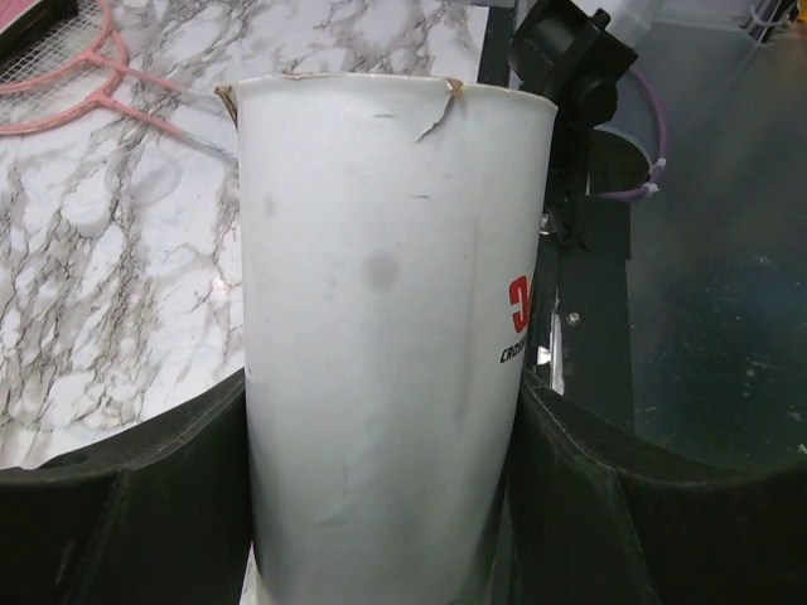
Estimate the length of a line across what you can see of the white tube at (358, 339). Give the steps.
Actual size ~ 5.5 cm
Endpoints: (245, 339), (523, 339)
Apparent size = 523 - 245 = 278 px
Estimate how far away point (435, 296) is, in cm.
8.2
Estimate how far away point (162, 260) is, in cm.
42.3
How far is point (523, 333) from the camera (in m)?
0.10
